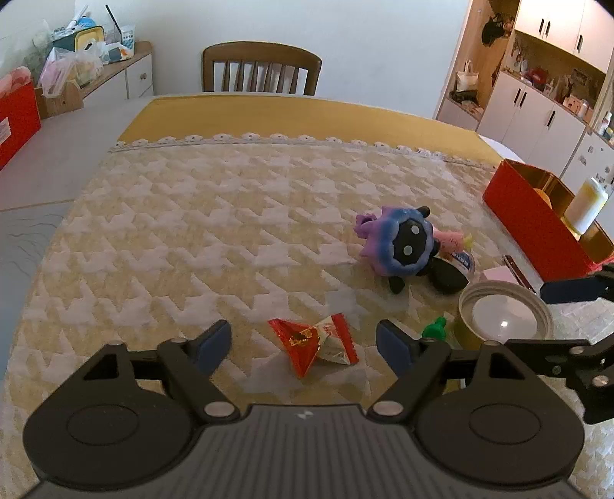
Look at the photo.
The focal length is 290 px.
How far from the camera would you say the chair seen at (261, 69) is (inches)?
Roughly 36.3 inches.
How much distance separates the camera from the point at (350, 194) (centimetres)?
Roughly 27.2 centimetres.
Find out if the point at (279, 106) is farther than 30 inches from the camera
no
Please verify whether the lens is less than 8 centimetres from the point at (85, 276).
no
